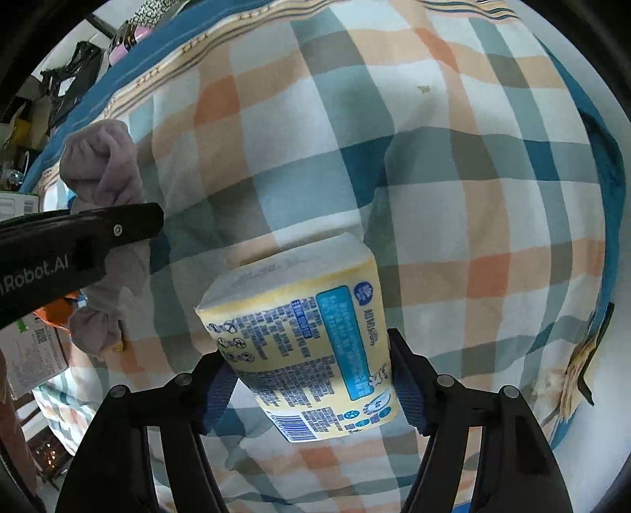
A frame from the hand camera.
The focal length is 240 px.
Prompt: Which one is closer to the lens, pixel x=136, y=274 or pixel x=155, y=276, in this image?
Response: pixel x=136, y=274

Prompt: Judging from the image, how far is pixel x=505, y=248 from pixel x=262, y=321 (centimetres)? Digits only.
Response: 13.7

Prompt: From the camera, how far is pixel x=505, y=248 (centimetres)? Digits only.
Response: 11.0

Prompt: From the camera, how far is pixel x=158, y=109 (centimetres)? Digits only.
Response: 11.6

Prompt: What's the z-distance of pixel x=262, y=321 from the camera (centimetres)? Digits only.
Response: 8.1

